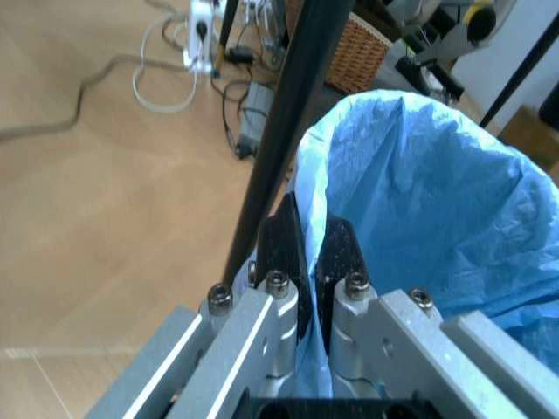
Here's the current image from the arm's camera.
in the picture how much farther away pixel (132, 136) is than pixel (258, 353)
Measure in millimeters. Digits only.
663
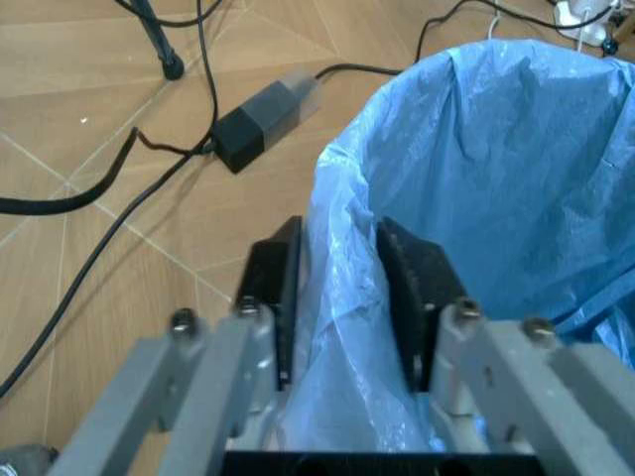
in the picture how much farther away pixel (23, 45) is than pixel (27, 365)
Measure in millimeters. Digits only.
194
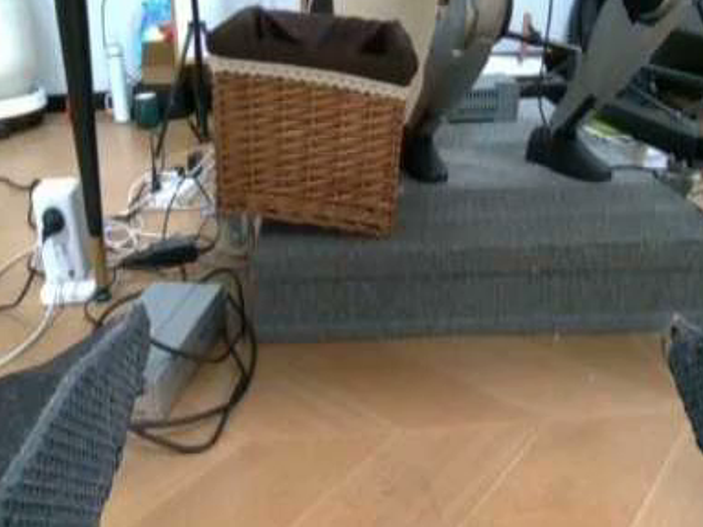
in the picture how much farther away pixel (111, 6) is than pixel (11, 162)
Measure in millimeters. Digits only.
550
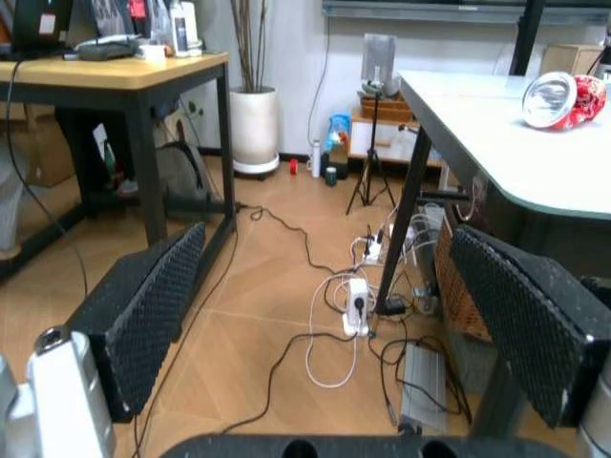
in the picture how much farther away pixel (52, 127) is than pixel (82, 243)
Measure in millimeters. Digits only.
493
